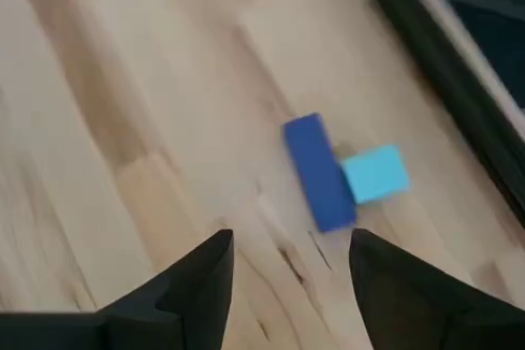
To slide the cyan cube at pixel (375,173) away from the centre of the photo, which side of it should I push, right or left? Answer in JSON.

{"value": "left"}

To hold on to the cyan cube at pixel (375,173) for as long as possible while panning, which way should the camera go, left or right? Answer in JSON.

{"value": "right"}

